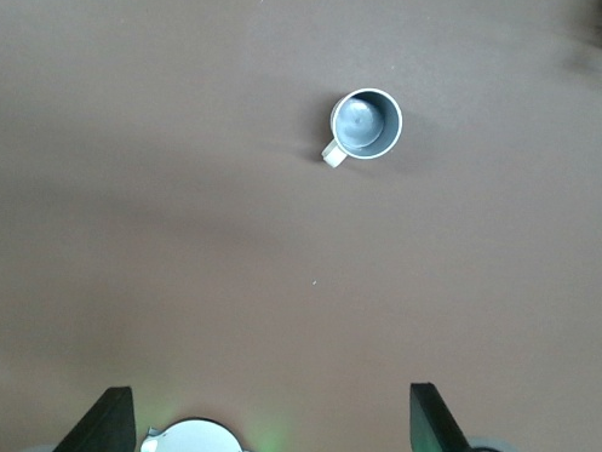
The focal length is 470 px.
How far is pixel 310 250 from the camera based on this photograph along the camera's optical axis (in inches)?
27.53

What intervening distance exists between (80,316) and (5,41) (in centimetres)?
40.8

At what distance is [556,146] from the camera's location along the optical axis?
2.150ft

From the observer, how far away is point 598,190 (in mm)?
671

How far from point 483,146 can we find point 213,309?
1.529ft

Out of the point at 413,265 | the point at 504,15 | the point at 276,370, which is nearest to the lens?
the point at 504,15

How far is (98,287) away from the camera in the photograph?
0.718m

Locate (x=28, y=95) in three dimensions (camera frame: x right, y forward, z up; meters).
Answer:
(-0.378, 0.646, 0.182)

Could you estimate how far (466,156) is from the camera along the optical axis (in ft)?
2.171

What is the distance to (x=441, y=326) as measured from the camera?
72.8 cm

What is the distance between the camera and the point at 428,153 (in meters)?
0.661

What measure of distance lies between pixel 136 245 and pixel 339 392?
39.5cm

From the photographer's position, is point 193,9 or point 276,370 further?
point 276,370

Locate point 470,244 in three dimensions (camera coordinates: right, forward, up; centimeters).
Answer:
(25.2, 69.4, -2.7)

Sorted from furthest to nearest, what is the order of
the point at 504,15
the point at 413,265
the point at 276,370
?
1. the point at 276,370
2. the point at 413,265
3. the point at 504,15

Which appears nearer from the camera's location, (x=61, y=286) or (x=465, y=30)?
(x=465, y=30)

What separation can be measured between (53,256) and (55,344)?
14.9 centimetres

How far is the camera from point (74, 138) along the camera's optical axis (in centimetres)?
66.1

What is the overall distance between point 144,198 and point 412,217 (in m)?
0.391

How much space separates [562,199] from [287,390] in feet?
1.680

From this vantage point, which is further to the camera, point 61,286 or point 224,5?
point 61,286

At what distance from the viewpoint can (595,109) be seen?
2.103 feet

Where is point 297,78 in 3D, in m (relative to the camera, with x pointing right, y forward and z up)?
(-0.005, 0.637, 0.202)
